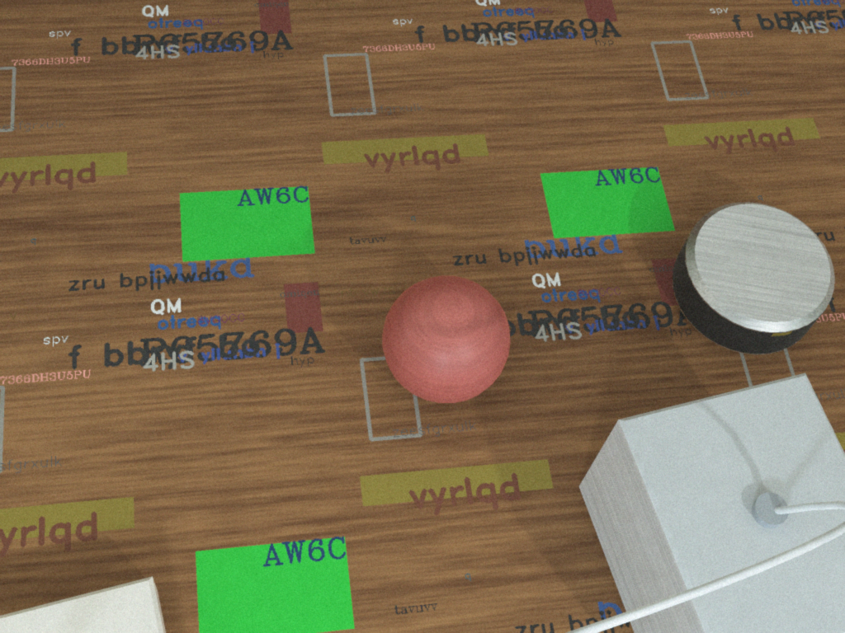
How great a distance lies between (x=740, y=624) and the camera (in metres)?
0.51

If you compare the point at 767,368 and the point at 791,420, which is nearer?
the point at 791,420

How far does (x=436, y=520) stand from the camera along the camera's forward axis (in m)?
0.61

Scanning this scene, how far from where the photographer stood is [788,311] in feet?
2.13

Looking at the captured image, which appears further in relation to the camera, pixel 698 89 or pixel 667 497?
pixel 698 89

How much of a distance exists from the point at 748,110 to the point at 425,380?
30.9 cm

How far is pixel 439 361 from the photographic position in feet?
1.94

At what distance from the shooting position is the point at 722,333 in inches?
25.96

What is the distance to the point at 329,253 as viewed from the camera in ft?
2.23

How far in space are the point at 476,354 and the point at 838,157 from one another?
0.31 metres

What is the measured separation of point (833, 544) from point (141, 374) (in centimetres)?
35.4

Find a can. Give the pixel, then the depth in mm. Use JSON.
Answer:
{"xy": [752, 278], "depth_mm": 657}

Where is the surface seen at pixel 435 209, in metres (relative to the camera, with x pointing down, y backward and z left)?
(-0.063, -0.701, -0.008)

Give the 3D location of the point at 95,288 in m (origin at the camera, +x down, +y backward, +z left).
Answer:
(-0.016, -0.655, 0.180)

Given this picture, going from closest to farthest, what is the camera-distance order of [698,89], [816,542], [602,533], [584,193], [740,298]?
[816,542] < [602,533] < [740,298] < [584,193] < [698,89]

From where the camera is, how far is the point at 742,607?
0.51 meters

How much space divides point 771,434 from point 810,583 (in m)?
0.07

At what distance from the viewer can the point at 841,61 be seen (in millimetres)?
788
